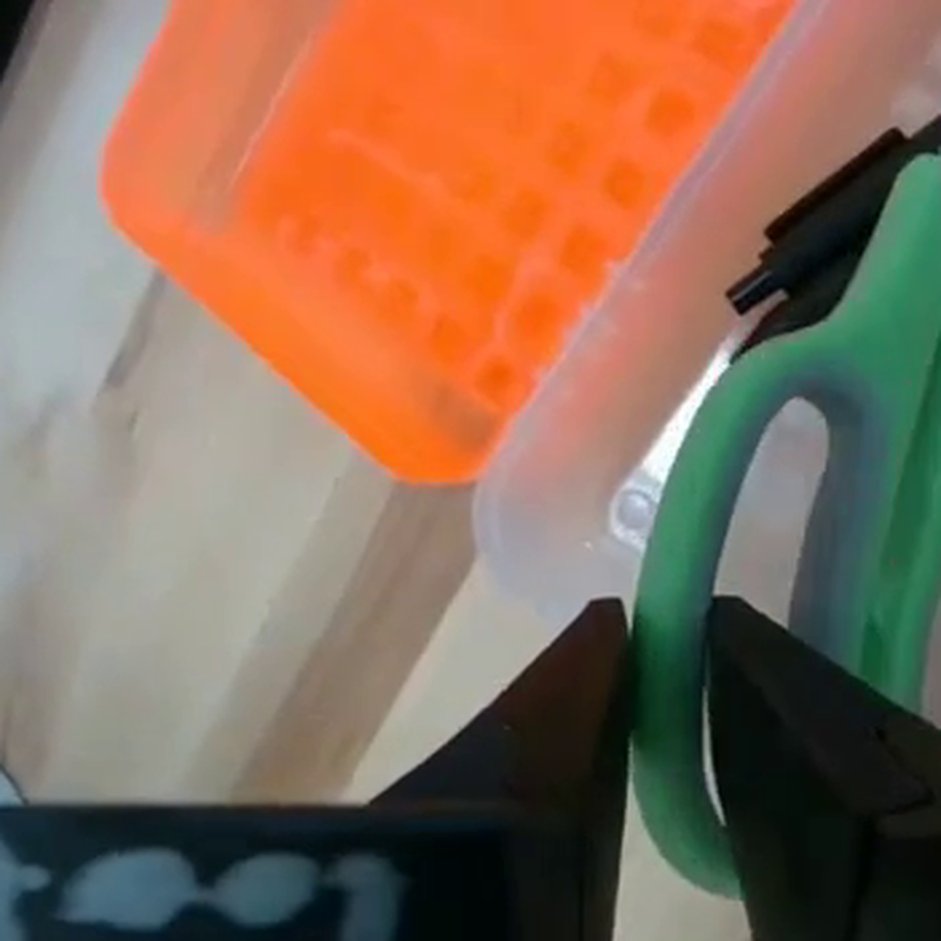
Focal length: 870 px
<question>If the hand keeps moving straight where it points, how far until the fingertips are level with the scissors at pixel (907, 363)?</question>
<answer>Roughly 15 millimeters ahead of the tips.</answer>
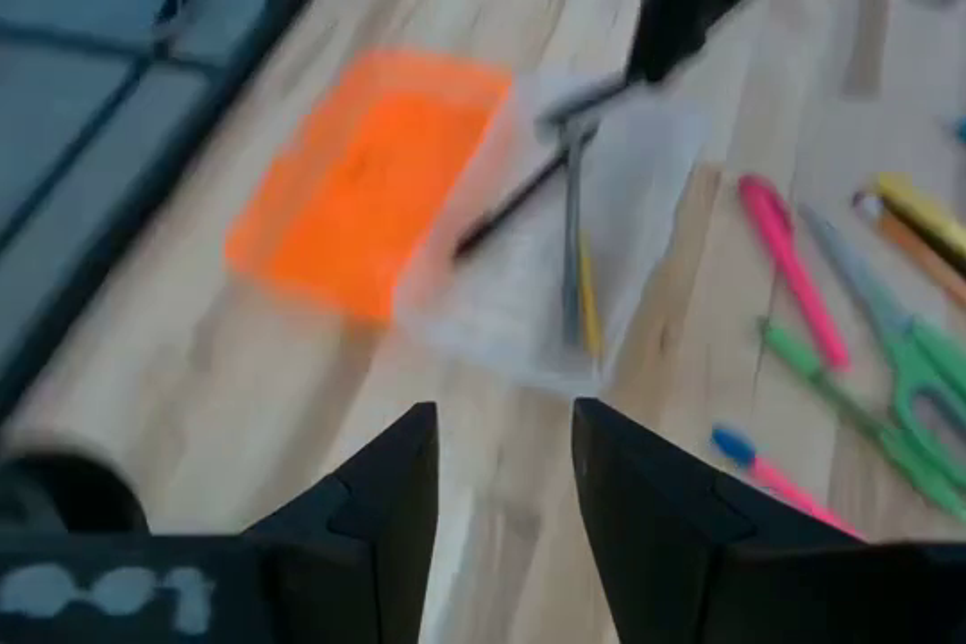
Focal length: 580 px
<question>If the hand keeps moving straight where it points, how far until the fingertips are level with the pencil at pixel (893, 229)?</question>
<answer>Roughly 255 millimeters ahead of the tips.</answer>
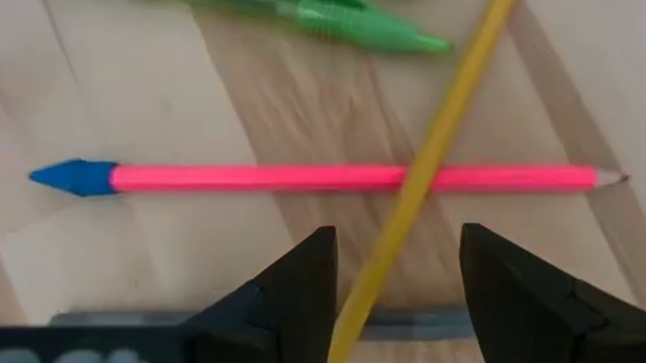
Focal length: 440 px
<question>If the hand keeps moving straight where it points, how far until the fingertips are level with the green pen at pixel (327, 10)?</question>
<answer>Roughly 43 millimeters ahead of the tips.</answer>
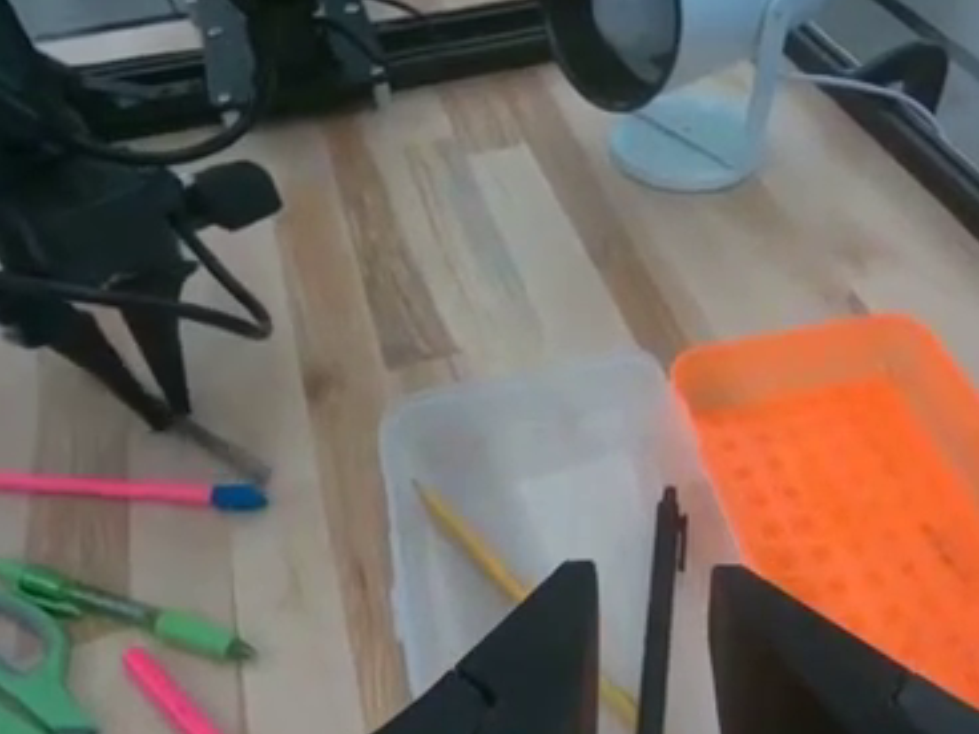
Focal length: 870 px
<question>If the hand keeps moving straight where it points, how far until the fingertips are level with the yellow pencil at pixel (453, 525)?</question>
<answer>Roughly 249 millimeters ahead of the tips.</answer>
